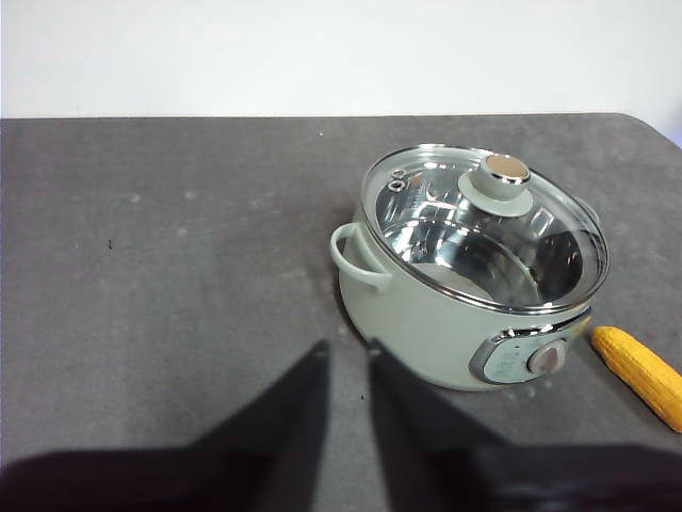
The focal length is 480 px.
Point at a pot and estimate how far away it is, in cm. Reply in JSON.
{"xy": [416, 321], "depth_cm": 41.3}
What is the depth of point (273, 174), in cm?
68.4
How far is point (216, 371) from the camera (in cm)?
44.7
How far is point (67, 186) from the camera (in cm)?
59.3
